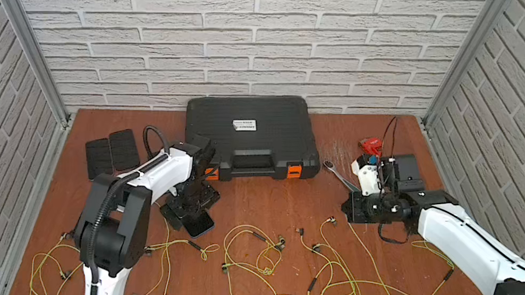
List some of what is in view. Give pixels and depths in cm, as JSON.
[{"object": "purple-edged smartphone", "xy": [99, 154], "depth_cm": 113.2}, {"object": "black smartphone", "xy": [124, 155], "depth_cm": 115.1}, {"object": "black plastic tool case", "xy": [245, 132], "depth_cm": 109.9}]
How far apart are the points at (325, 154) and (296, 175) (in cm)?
15.3
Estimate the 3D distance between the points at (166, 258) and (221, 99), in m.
0.52
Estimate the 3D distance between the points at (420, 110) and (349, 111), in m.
0.23
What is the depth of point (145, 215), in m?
0.58
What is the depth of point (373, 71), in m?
1.15
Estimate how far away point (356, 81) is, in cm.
117.5
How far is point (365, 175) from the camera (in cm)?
83.3
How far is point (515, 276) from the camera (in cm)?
46.6
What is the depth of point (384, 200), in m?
0.75
